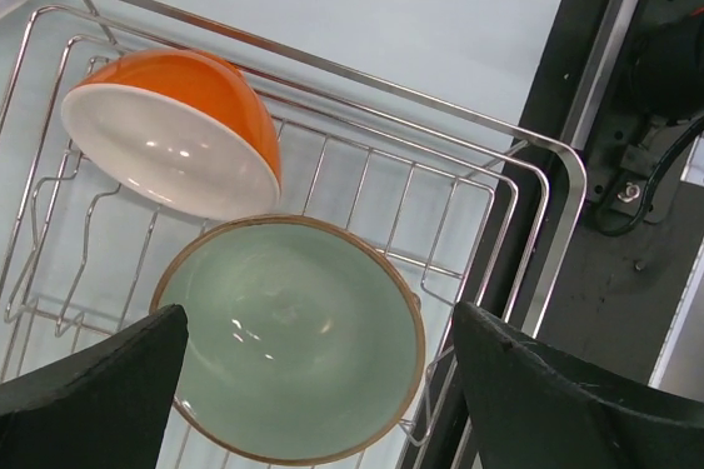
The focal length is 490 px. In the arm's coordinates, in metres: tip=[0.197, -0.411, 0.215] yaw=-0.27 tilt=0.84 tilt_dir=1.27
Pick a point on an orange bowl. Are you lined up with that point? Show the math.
Orange bowl: pixel (173, 121)
Going straight down, the gripper lands at: (313, 289)
Gap right in the picture ≈ -0.067 m
Gap up in the picture ≈ 0.079 m
Picture right, in the arm's axes = (cos(yaw), sin(yaw)) = (cos(-0.27), sin(-0.27)) = (0.964, -0.267)
Picture up, in the arm's axes = (-sin(yaw), cos(yaw)) = (0.267, 0.964)
Move = gap right × picture right + gap up × picture up = -0.067 × (0.964, -0.267) + 0.079 × (0.267, 0.964) = (-0.043, 0.094) m
Target = tip + move = (0.197, -0.411) + (-0.043, 0.094) = (0.154, -0.317) m
Distance to move = √((-0.043)² + 0.094²) = 0.103 m
Lined up (within 0.02 m)? 0.103 ≥ 0.02, so no
